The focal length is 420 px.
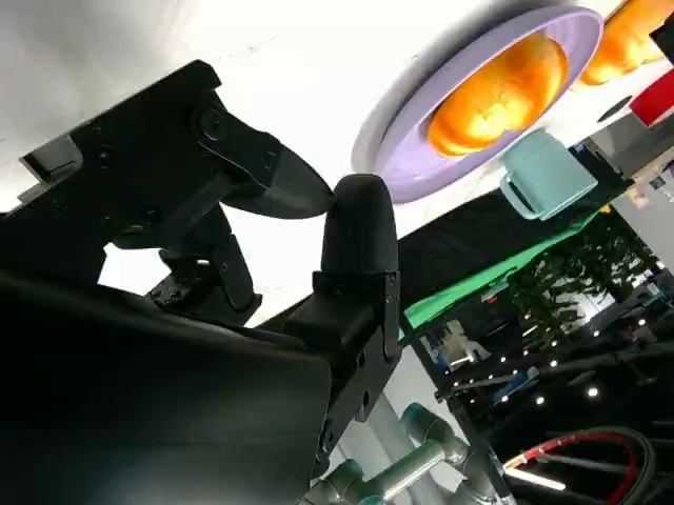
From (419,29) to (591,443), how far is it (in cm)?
460.1

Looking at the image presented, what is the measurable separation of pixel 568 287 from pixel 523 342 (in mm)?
672

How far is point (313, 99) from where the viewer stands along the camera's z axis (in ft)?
0.723

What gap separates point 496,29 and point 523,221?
2.731 feet

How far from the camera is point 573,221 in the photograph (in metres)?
0.999

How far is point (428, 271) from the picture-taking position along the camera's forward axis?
904 mm

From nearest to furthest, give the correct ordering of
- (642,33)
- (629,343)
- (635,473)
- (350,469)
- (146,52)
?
1. (146,52)
2. (642,33)
3. (350,469)
4. (635,473)
5. (629,343)

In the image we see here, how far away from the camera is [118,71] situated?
0.147 meters

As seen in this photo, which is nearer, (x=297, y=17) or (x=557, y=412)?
(x=297, y=17)

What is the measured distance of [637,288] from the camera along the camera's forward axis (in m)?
3.752

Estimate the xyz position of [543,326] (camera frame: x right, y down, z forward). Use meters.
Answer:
(1.962, 0.669, 3.899)

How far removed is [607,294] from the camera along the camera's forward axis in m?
3.794

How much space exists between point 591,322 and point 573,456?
1.283 meters

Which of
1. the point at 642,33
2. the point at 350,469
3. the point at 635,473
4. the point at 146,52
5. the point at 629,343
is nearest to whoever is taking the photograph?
the point at 146,52

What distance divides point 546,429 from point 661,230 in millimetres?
2743

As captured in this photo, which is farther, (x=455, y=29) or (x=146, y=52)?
(x=455, y=29)

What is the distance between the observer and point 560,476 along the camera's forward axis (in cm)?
383.6

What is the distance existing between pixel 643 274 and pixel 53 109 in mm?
4427

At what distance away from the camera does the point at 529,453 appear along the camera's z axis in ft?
13.418

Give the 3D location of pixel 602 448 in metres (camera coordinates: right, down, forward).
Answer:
(2.397, 1.742, 3.685)

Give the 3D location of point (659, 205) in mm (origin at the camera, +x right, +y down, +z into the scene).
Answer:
(1732, -274, 2193)

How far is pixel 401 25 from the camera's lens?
0.208 meters

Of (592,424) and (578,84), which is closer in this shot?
(578,84)
